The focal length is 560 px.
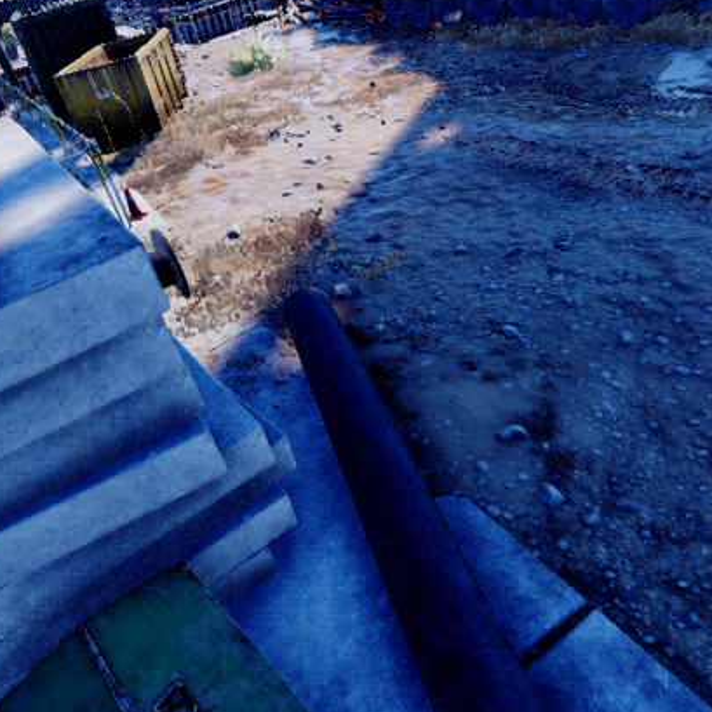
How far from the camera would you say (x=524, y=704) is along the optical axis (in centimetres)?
242

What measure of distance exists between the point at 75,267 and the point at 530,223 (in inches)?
226

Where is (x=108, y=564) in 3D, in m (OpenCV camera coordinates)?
(-1.28, 1.08, 2.71)

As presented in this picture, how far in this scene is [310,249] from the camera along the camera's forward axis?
7014mm

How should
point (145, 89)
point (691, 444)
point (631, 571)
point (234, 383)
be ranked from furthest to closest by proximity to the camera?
point (145, 89), point (234, 383), point (691, 444), point (631, 571)

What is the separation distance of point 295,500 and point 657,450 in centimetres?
252

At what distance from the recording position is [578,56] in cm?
1179

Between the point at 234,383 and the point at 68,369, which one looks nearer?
the point at 68,369

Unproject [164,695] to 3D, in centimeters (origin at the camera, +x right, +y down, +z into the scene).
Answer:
(-80, 142, 217)

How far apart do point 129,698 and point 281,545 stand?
1.62 meters

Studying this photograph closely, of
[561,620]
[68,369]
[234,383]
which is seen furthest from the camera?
[234,383]

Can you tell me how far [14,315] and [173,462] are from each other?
958 millimetres

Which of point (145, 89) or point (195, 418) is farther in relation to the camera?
point (145, 89)

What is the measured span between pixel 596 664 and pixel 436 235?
5.02 m

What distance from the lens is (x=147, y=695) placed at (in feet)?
7.20

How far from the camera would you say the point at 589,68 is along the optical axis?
11224 millimetres

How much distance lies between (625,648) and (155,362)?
2.81 m

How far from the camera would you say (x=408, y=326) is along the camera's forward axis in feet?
18.1

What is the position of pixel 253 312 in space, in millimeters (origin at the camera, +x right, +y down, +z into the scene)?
(-1167, -468, 6154)

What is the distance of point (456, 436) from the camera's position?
168 inches

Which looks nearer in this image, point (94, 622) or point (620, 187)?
point (94, 622)

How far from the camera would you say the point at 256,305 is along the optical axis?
6170 millimetres

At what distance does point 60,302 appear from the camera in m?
2.01
